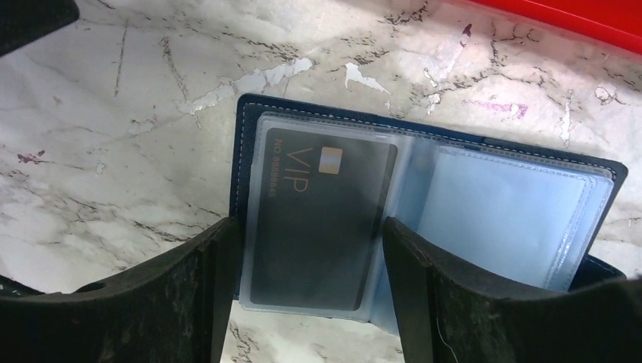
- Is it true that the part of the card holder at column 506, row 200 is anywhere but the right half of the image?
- no
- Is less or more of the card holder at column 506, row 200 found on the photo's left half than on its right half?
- less
